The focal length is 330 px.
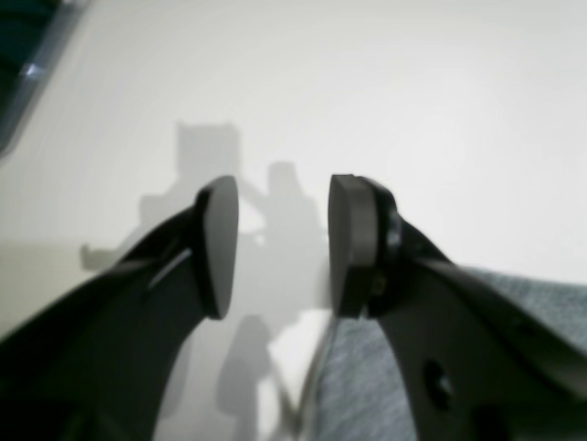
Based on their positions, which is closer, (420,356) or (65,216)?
(420,356)

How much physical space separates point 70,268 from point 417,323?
0.213 metres

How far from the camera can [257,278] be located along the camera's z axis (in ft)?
0.644

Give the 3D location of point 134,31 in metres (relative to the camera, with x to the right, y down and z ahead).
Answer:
(-0.116, -0.138, 0.242)

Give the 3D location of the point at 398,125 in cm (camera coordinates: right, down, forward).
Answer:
(6.7, -6.0, 21.0)

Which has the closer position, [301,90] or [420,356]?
[420,356]

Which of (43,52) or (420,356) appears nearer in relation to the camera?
(420,356)

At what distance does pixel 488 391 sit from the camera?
2.17 inches

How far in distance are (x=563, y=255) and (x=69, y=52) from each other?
351 millimetres

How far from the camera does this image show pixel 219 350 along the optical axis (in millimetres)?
189

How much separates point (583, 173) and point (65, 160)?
32.7cm

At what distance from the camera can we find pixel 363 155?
208 millimetres

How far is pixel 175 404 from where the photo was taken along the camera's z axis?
184 millimetres

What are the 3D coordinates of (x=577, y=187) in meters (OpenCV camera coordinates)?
(0.166, -0.019, 0.193)

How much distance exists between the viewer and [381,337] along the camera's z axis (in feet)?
0.596

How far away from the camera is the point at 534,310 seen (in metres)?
0.178

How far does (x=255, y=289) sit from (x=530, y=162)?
18.1 cm

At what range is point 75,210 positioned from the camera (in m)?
0.215

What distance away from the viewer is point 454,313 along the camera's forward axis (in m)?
0.065

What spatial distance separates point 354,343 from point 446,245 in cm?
7.7

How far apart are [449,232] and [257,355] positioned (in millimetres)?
130
